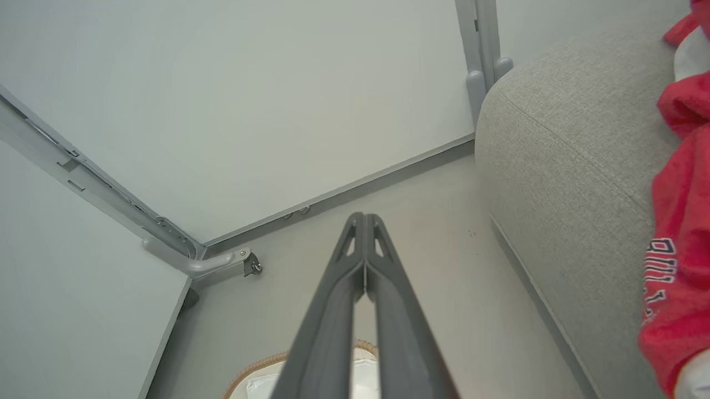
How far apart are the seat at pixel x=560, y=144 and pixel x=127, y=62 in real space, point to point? roughly 77.4 cm
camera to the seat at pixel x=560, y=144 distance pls Its depth is about 25.8 cm.
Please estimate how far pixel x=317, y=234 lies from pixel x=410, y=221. Roughly 28.6 cm in a straight line.
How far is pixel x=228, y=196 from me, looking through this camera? Looks like 80.4 cm.
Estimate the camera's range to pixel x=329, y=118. Estimated at 66.8 cm.
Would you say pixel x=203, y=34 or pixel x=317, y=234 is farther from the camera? Pixel x=317, y=234 is deeper.
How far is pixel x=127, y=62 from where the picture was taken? Roughly 55.3 cm from the viewpoint.
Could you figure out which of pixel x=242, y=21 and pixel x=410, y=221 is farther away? Farther: pixel x=410, y=221
